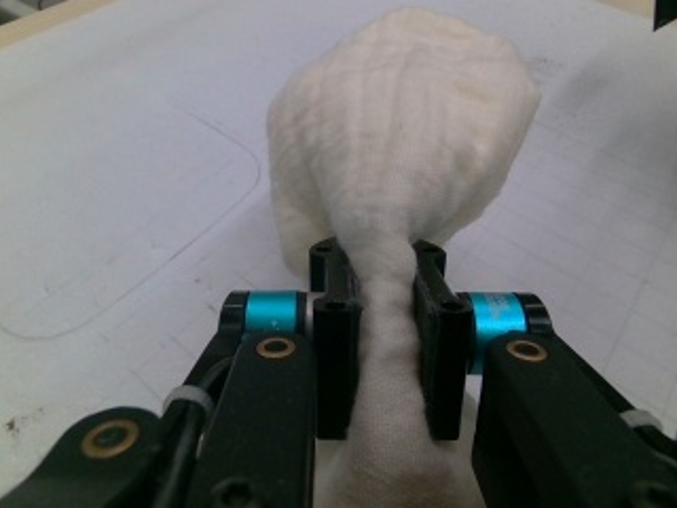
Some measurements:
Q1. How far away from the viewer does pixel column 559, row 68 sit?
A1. 321 mm

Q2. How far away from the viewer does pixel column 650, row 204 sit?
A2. 245 mm

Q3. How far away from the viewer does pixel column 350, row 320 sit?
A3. 79 mm

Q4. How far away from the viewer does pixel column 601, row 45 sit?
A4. 344 mm

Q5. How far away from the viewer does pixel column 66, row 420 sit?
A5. 163 mm

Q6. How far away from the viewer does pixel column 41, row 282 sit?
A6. 198 mm

